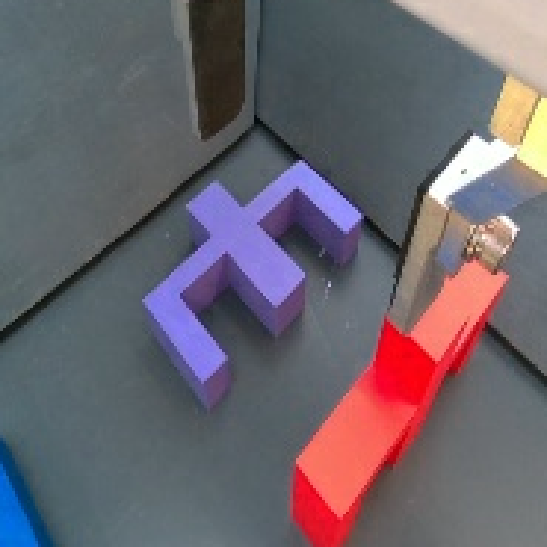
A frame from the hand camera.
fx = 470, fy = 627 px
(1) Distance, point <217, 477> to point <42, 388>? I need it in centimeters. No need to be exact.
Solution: 13
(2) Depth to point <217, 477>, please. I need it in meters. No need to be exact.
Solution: 0.29
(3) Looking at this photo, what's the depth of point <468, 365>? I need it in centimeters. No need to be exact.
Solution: 33
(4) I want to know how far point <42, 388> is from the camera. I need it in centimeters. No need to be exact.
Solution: 32
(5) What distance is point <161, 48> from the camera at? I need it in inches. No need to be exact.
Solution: 15
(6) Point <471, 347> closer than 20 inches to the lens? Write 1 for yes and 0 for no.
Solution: 1
